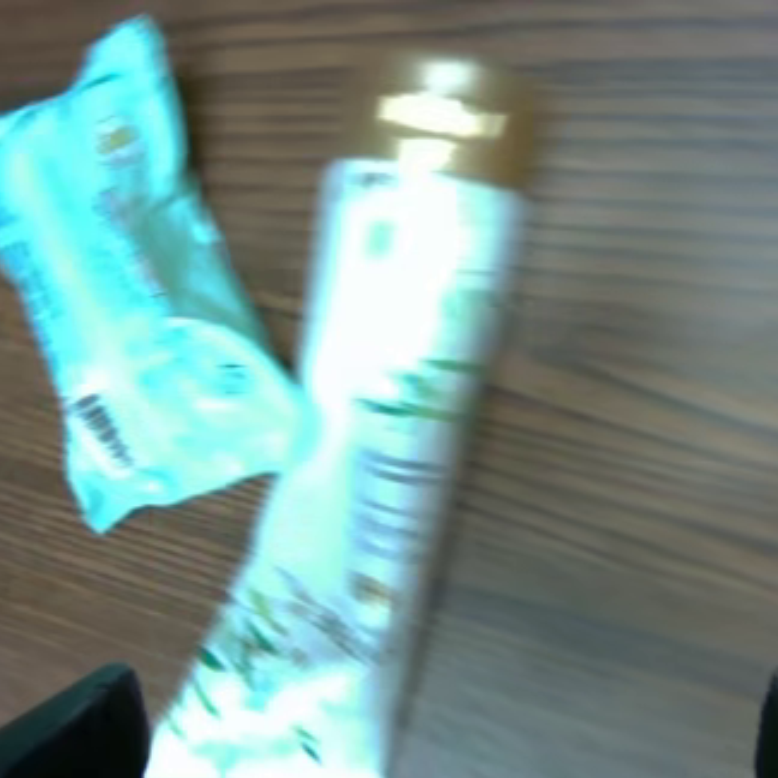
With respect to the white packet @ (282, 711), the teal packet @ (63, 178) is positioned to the left in the frame.
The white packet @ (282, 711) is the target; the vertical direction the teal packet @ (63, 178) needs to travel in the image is down.
